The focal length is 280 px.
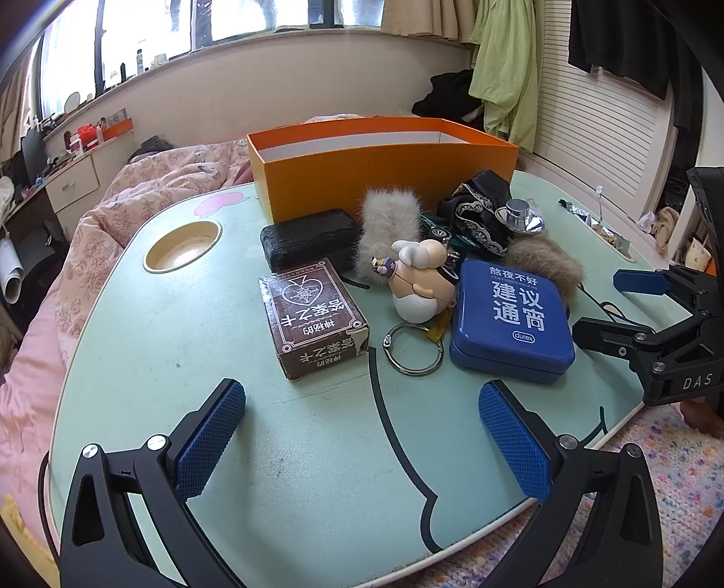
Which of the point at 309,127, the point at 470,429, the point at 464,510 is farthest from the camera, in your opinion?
the point at 309,127

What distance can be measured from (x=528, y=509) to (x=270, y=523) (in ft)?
0.325

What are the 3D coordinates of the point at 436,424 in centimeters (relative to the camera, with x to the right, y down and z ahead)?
(3.1, 5.0, 10.4)

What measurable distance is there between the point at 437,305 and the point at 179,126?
1543 millimetres

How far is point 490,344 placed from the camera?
0.108 metres

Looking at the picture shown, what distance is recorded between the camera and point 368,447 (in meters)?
0.098

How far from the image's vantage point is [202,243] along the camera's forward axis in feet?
0.696

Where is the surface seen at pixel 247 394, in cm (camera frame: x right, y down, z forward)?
(-5.1, 4.1, 11.3)

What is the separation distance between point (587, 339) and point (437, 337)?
0.095m

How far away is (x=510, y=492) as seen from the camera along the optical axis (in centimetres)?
7.9

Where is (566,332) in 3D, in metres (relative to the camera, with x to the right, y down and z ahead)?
(0.103, 0.015, 0.111)

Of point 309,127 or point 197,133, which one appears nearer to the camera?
point 309,127

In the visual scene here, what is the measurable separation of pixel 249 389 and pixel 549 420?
0.140 meters

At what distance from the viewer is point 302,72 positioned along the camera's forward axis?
0.969 meters

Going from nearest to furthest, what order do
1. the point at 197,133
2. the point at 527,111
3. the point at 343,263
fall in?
1. the point at 343,263
2. the point at 527,111
3. the point at 197,133

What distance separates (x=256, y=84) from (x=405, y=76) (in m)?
0.744

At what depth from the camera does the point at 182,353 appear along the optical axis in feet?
0.413

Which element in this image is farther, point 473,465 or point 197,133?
point 197,133

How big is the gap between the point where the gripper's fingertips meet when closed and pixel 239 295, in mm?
89

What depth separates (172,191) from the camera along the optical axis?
1.459 ft

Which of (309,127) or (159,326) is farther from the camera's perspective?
(309,127)

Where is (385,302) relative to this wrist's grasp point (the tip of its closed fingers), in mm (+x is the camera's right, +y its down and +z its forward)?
(14, -35, 24)

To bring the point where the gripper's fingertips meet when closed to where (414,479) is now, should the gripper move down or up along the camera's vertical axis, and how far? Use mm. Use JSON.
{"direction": "down", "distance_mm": 31}

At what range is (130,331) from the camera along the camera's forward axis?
0.441ft

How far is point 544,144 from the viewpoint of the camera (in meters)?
0.816

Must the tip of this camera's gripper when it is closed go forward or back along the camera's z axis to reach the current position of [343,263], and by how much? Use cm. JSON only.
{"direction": "forward", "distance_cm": 3.6}

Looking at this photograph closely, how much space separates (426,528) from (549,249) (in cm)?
16.8
